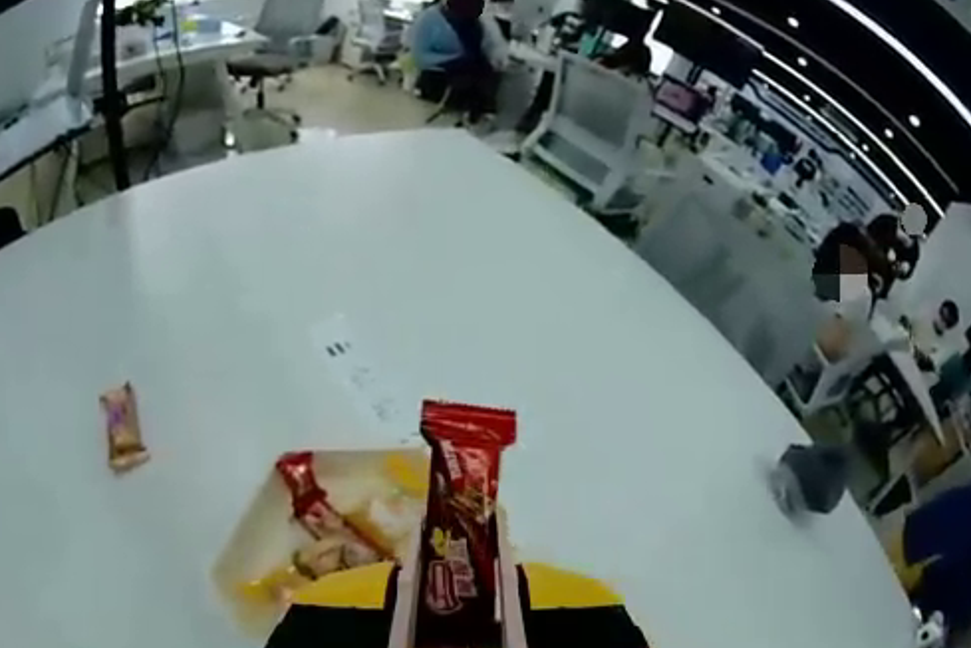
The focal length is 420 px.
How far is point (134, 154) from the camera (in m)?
1.800
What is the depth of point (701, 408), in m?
0.519
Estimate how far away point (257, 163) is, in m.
0.601
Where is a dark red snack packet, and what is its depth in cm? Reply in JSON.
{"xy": [471, 436], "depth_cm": 16.2}
